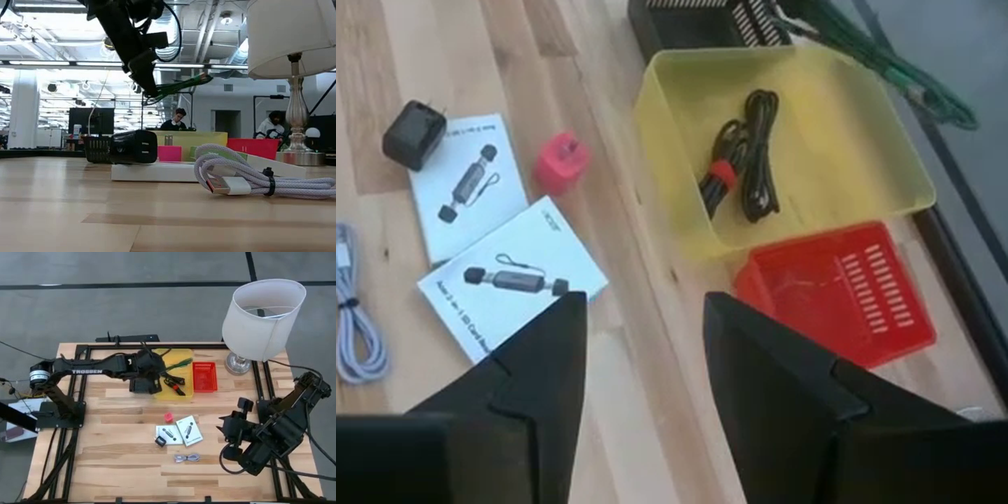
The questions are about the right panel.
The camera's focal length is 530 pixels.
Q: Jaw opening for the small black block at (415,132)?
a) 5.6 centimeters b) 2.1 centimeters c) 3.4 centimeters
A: c)
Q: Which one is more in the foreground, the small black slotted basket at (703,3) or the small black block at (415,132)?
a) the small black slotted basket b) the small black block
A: b)
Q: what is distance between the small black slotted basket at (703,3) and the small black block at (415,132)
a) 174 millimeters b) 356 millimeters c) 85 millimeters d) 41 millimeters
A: b)
